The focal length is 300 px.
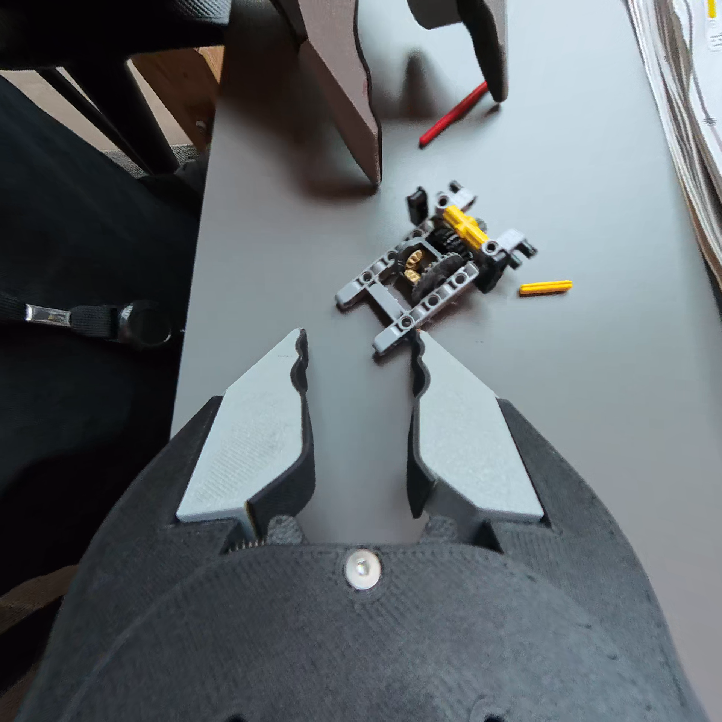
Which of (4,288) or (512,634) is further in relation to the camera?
(4,288)

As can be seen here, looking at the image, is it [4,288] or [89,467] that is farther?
[89,467]

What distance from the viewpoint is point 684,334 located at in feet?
0.46

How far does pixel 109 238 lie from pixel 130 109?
0.25 m

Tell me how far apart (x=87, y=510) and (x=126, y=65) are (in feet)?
1.27

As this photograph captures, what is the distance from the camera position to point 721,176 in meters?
0.14

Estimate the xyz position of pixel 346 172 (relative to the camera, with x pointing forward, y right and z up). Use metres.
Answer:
(0.175, -0.008, 0.109)

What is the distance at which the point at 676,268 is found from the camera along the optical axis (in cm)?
14.6

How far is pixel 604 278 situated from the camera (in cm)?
14.9

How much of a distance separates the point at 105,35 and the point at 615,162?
1.200ft

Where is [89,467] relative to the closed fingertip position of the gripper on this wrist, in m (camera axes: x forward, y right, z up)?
(0.019, -0.154, -0.074)

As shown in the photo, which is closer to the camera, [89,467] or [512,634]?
[512,634]

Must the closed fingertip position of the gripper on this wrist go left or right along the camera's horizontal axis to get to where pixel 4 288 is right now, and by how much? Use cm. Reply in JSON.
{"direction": "left", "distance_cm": 16.9}

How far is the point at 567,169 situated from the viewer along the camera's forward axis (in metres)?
0.16

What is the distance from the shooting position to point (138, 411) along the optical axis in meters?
0.19

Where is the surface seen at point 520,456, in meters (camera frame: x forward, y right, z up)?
(0.074, 0.039, -0.023)

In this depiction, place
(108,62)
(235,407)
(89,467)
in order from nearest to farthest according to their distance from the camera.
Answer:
(235,407)
(89,467)
(108,62)

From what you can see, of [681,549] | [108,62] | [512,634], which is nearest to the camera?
[512,634]

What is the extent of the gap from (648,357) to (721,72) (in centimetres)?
15.1

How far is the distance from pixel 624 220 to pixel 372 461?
6.87 inches

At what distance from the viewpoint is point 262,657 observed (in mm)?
41

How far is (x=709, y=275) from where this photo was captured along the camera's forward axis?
14.3 centimetres

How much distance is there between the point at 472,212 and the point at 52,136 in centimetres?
24.9

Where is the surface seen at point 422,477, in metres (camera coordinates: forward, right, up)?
(0.071, 0.014, -0.027)

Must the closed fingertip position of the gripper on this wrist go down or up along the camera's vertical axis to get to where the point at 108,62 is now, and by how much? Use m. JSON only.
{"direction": "up", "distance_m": 0.256}

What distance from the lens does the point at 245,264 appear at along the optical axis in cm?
17.3

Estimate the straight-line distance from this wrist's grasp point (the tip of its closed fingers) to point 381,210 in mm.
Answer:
73
